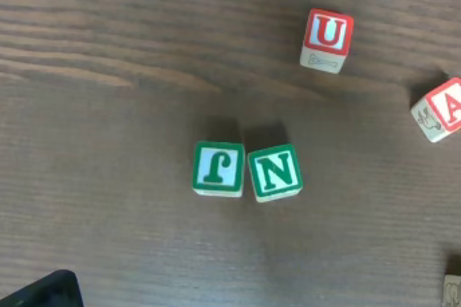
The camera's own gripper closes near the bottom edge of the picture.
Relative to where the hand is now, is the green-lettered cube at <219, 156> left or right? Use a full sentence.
From the hand's current position, the green-lettered cube at <219, 156> is to the left.
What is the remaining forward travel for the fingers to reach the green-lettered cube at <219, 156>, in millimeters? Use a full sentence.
Along the tool axis, the green-lettered cube at <219, 156> sits beyond the tool tip by 166 mm.
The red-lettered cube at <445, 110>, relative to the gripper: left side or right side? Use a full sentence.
To center on the red-lettered cube at <445, 110>, the arm must translate right.
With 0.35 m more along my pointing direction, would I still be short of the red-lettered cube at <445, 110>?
No
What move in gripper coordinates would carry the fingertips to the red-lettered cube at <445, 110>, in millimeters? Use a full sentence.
The TCP reaches the red-lettered cube at <445, 110> after a tool-frame translation of 101 mm right, 34 mm down and 195 mm forward.
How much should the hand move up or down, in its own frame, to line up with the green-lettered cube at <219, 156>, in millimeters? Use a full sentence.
For the arm to point straight at the green-lettered cube at <219, 156>, its up/down shift in the end effector's frame is 53 mm down.
